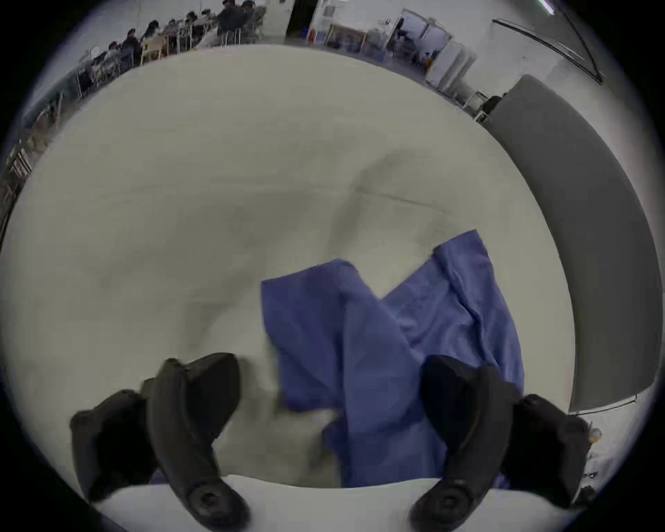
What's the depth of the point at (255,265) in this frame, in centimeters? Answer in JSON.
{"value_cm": 12.1}
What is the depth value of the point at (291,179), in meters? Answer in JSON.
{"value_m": 0.154}
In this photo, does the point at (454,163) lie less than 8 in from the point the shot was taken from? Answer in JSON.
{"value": false}
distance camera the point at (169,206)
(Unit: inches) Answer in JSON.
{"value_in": 4.5}
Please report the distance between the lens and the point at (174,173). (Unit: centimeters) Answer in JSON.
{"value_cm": 12.6}
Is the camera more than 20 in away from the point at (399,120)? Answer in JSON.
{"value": false}
